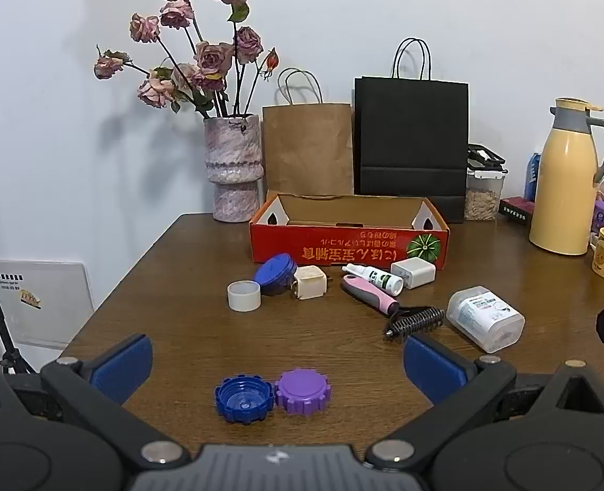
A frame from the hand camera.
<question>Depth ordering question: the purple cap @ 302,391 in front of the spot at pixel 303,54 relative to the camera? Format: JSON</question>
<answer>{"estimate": true}</answer>
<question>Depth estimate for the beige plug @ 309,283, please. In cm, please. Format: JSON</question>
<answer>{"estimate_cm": 53.4}</answer>
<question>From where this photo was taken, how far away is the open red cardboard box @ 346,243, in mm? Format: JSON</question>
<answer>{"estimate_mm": 623}</answer>
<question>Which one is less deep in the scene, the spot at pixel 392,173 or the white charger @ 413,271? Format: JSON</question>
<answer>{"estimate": "white charger @ 413,271"}</answer>
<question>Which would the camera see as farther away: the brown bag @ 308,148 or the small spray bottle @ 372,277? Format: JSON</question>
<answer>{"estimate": "brown bag"}</answer>
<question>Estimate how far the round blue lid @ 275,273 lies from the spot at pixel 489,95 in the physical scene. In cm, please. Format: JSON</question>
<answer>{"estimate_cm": 74.2}</answer>
